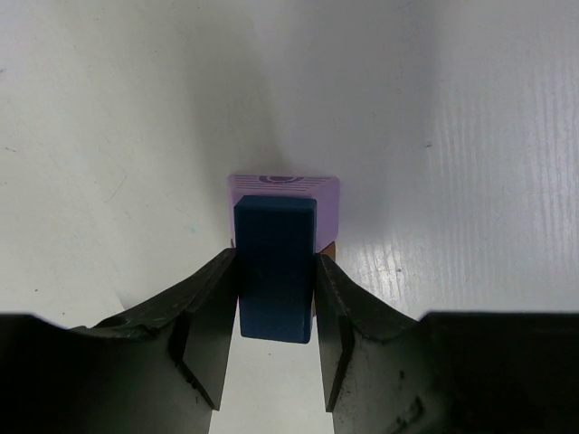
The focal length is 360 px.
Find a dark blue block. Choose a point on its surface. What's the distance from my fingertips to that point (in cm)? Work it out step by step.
Where the fingertips would meet: at (274, 260), depth ≈ 14.9 cm
Dark blue block: at (274, 226), depth ≈ 13.1 cm
Forward = object depth − fingertip depth = 13.1 − 14.9 = -1.8 cm
Right of the fingertips ≈ 0.1 cm
Down from the fingertips ≈ -1.4 cm
Total distance = √(forward² + right² + down²) = √((-1.8)² + 0.1² + (-1.4)²) = 2.3 cm
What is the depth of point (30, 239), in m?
0.206
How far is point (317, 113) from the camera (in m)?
0.151
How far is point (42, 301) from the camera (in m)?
0.222
